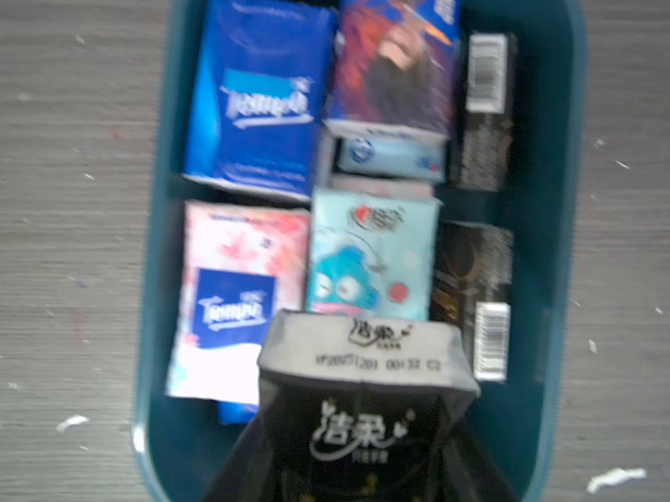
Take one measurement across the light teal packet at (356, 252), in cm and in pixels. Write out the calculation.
True size ≈ 5.0 cm
Endpoints: (310, 248), (433, 259)
Apparent size = √((433 - 310)² + (259 - 248)²) = 123 px
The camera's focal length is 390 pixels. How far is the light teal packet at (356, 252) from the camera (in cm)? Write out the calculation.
Distance from the camera = focal length × true size / apparent size = 390 × 5.0 / 123 = 15.9 cm
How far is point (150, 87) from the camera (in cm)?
21.5
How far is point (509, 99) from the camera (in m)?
0.166
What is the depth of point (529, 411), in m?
0.159
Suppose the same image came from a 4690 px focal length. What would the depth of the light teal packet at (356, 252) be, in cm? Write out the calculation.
Distance from the camera = focal length × true size / apparent size = 4690 × 5.0 / 123 = 190.7 cm
